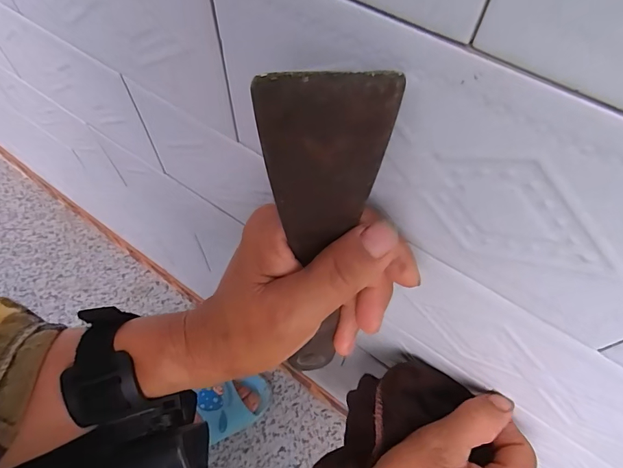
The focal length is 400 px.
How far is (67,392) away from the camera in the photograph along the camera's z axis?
20.0 centimetres

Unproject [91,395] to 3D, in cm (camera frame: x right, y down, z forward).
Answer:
(-11.0, 8.0, 19.9)

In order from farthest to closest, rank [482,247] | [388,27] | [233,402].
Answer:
[233,402]
[482,247]
[388,27]

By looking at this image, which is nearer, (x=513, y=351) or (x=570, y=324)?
(x=570, y=324)

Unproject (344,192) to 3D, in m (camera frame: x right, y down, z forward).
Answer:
(0.013, -0.016, 0.158)

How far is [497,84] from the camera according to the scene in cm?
11.5

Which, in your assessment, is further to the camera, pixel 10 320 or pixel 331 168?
pixel 10 320

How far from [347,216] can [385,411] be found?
0.563 ft

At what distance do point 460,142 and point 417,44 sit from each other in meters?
0.04

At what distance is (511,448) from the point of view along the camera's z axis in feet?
0.82

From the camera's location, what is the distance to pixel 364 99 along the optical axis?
0.421 ft

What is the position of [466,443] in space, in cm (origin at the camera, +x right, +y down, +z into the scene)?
(9.2, 12.4, 23.7)

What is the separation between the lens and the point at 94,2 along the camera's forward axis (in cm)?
21.6

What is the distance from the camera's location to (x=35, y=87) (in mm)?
394

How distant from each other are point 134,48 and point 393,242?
17.9 cm

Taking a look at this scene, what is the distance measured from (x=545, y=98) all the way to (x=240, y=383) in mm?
662

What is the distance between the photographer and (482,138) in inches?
5.11

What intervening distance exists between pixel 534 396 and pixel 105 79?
345mm

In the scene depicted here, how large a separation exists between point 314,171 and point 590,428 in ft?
0.70

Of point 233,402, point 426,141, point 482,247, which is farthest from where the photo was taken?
point 233,402

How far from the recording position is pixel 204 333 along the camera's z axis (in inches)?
7.59

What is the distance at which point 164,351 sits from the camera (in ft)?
0.65

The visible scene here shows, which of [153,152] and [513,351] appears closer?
[513,351]
